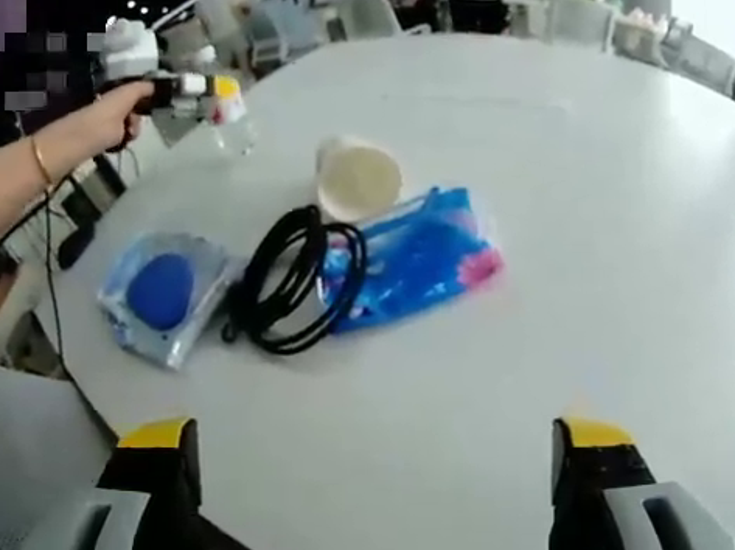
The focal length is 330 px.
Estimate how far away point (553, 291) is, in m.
0.205
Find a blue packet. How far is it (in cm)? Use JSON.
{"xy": [415, 258], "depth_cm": 22.3}
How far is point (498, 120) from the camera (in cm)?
36.9
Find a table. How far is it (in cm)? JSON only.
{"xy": [617, 224], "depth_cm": 23.0}
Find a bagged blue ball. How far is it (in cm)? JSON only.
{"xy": [162, 294], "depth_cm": 26.1}
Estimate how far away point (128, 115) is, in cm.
23.8
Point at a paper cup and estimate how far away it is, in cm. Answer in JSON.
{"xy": [358, 177], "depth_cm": 26.2}
